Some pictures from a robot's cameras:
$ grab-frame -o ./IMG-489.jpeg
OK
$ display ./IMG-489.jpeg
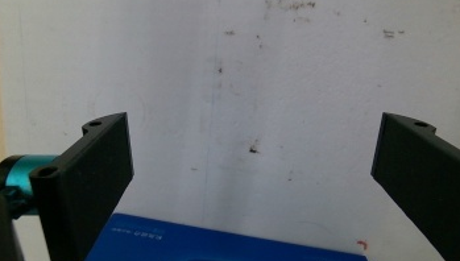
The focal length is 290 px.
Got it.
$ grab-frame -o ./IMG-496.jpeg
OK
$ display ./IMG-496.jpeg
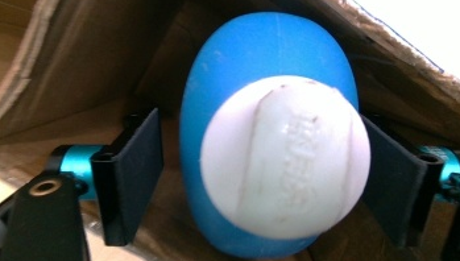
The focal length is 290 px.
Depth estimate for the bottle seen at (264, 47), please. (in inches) 3.5 inches
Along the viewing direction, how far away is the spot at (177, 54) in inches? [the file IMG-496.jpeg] 9.2 inches
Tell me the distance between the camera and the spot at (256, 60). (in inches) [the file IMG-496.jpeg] 3.3 inches
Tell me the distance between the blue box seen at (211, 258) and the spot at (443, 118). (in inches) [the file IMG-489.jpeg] 8.7 inches
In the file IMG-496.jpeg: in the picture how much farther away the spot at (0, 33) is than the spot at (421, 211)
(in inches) 3.9 inches
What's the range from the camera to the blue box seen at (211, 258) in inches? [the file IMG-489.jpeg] 9.3 inches
